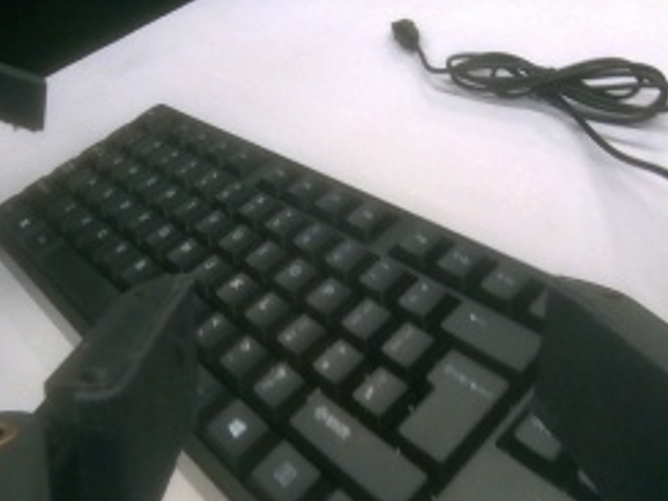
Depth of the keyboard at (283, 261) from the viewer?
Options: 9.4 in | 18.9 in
9.4 in
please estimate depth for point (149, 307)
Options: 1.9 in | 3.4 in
3.4 in
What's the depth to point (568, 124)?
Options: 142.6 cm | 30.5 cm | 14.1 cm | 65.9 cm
30.5 cm
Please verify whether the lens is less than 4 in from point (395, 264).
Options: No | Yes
No
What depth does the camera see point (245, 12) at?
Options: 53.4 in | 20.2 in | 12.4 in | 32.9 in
20.2 in
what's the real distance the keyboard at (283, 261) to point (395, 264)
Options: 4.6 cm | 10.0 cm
4.6 cm
